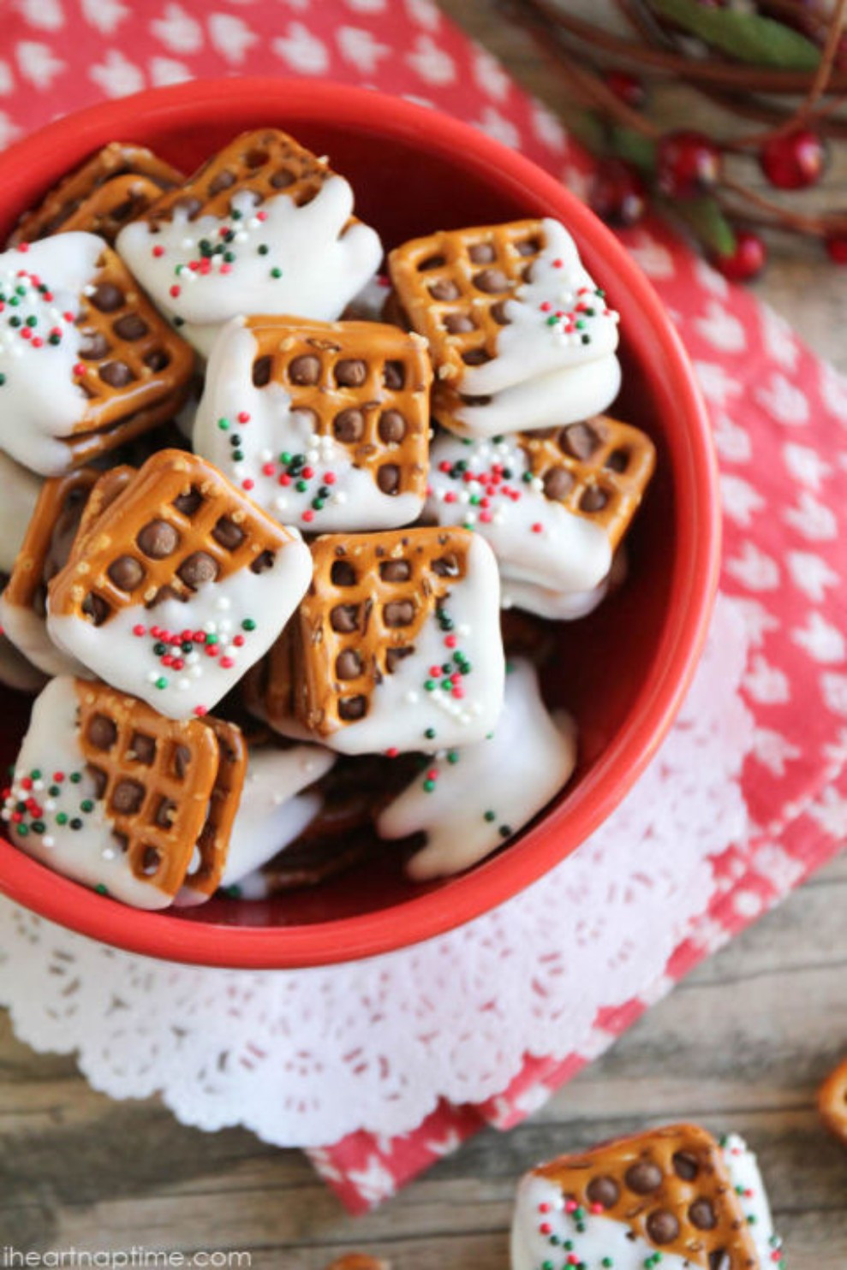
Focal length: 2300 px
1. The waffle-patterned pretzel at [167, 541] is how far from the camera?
The camera is 30.1 cm from the waffle-patterned pretzel at [167, 541].
